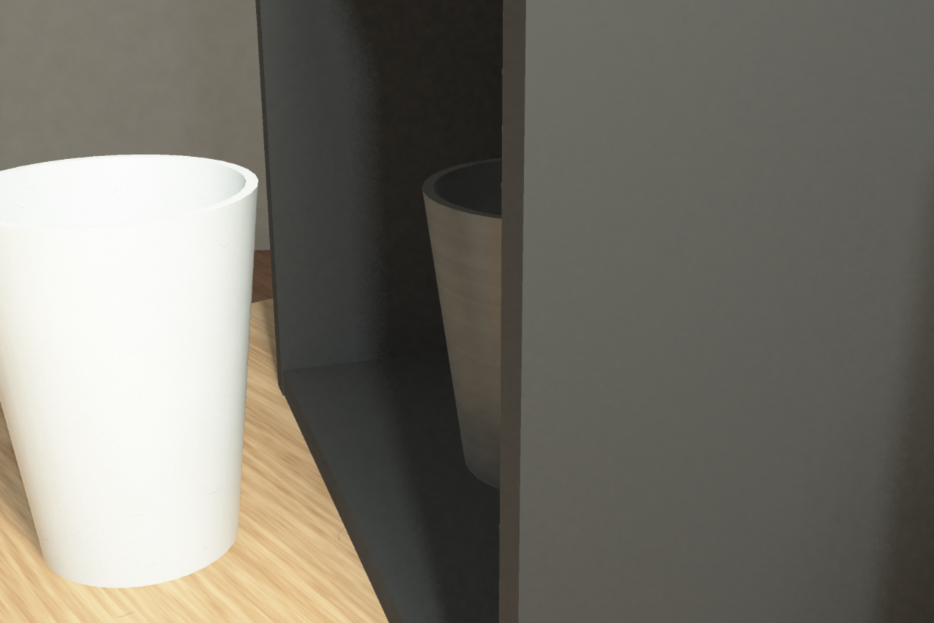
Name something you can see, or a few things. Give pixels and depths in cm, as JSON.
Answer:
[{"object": "cup", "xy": [128, 358], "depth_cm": 29.2}]

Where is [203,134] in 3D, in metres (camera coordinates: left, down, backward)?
(0.752, -0.506, -3.577)

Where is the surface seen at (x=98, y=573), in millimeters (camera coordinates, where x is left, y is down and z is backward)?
(94, 67, -318)

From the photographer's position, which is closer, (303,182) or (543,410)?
(543,410)

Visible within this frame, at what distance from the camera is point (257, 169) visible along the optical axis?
3.63 m

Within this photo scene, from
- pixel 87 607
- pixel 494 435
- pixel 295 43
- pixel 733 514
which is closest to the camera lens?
pixel 733 514

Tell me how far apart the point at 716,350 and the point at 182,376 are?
0.15 metres

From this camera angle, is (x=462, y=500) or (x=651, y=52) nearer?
(x=651, y=52)

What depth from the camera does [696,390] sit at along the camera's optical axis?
0.652 feet

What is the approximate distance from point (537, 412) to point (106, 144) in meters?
3.54

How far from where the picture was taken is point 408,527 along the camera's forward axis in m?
0.33

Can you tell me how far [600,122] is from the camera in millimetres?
179

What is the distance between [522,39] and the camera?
17.2 centimetres

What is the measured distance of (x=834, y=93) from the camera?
189 millimetres

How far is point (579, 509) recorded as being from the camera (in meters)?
0.20

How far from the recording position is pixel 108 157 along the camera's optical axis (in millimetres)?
343

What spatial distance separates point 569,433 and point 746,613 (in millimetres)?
52

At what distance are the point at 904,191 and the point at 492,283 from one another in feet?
0.45
